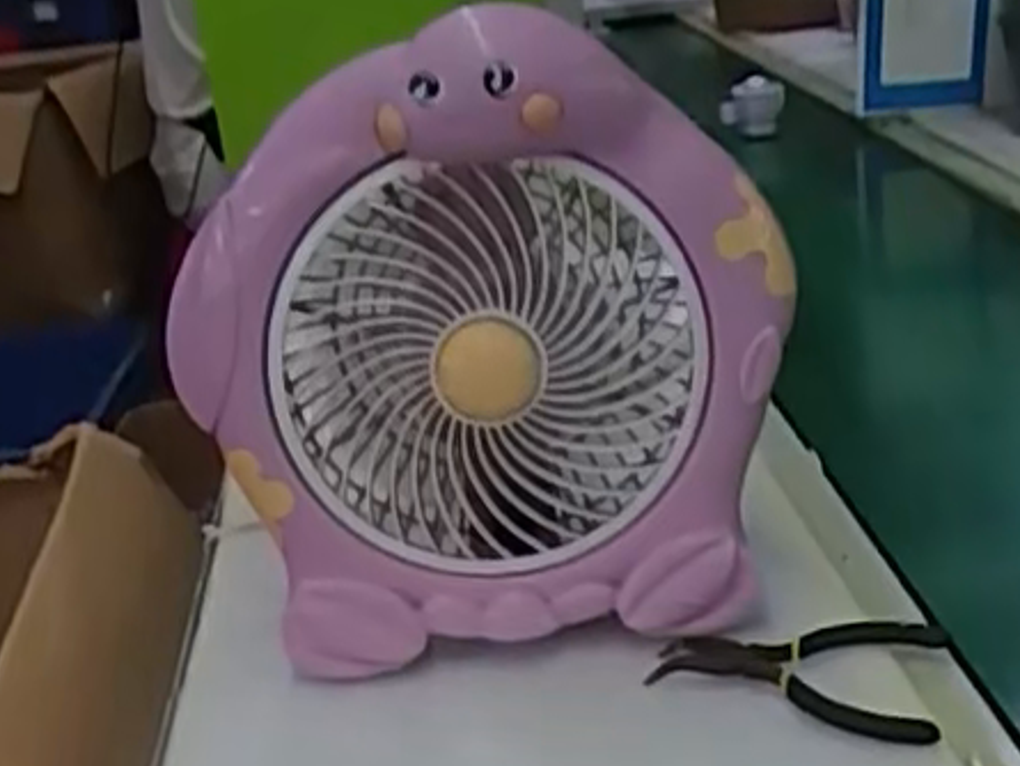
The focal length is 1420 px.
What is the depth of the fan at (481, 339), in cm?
63.4
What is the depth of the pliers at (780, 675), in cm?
58.2
